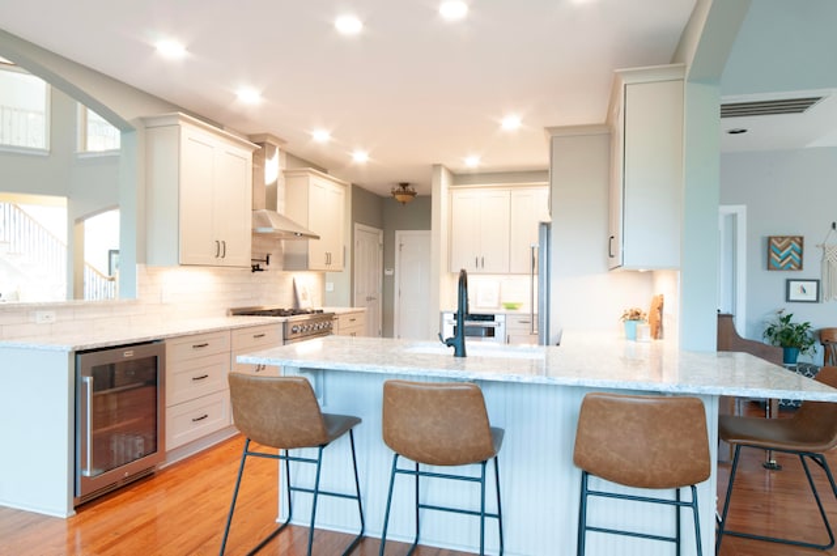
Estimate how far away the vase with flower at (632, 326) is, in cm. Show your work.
Edges: (633, 307), (633, 340)
Real span ≈ 23.4 cm
Span in the image = 340 - 307 = 33 px
Focal length ≈ 510 px
Depth = focal length · real span / span in the image = 510 · 23.4 / 33 = 361.6 cm
